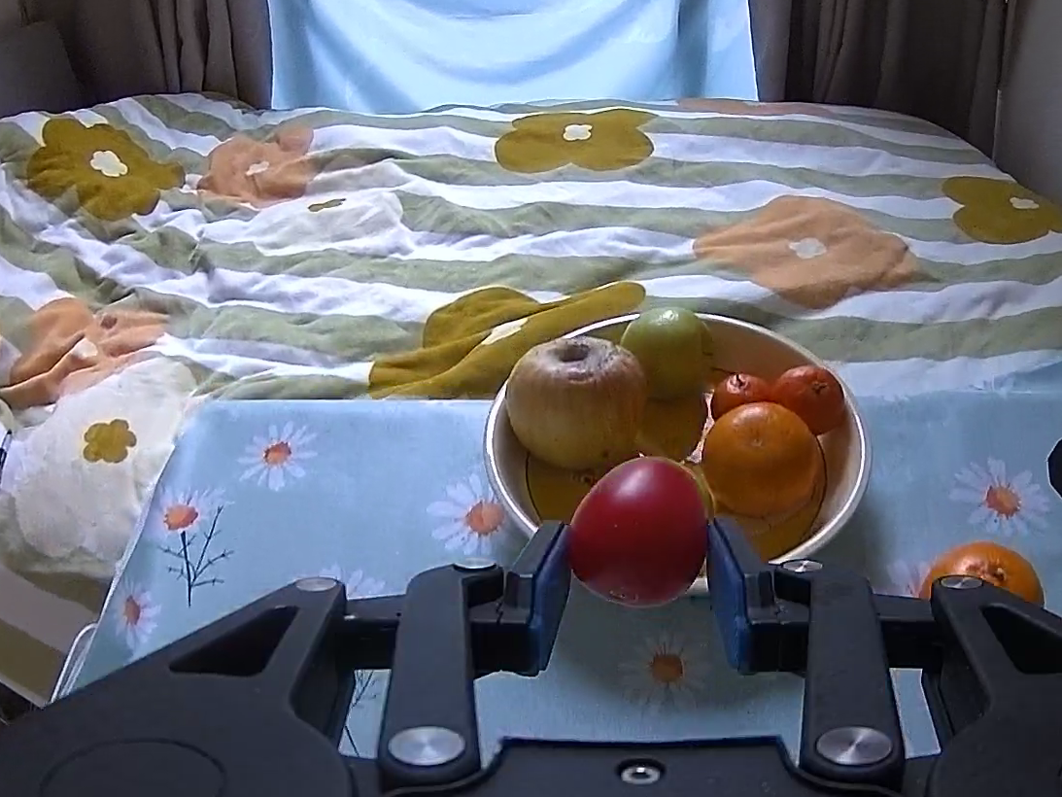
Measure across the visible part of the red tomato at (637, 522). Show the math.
Real span ≈ 3.2 cm
Endpoints: (633, 605), (642, 456)
Apparent span = √((642 − 633)² + (605 − 456)²) = 149 px
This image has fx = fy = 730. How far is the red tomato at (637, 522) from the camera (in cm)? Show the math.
Distance = focal length × real span ÷ apparent span = 730 × 3.2 ÷ 149 = 15.7 cm
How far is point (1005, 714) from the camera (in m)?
0.062
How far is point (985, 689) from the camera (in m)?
0.069
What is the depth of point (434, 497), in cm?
38.5
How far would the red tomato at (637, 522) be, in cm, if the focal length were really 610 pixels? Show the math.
Distance = focal length × real span ÷ apparent span = 610 × 3.2 ÷ 149 = 13.1 cm
